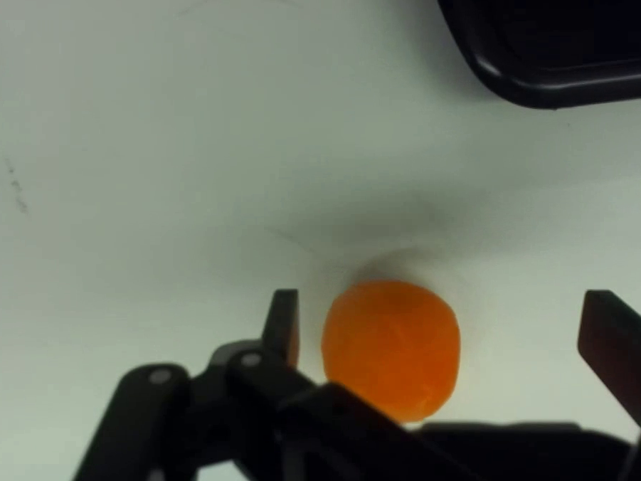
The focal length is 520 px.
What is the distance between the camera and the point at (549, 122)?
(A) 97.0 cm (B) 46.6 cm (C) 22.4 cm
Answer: (C)
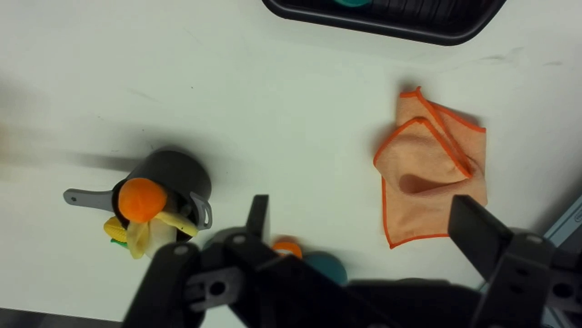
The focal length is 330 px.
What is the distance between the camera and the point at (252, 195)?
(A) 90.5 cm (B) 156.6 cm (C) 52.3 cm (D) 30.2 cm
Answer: (C)
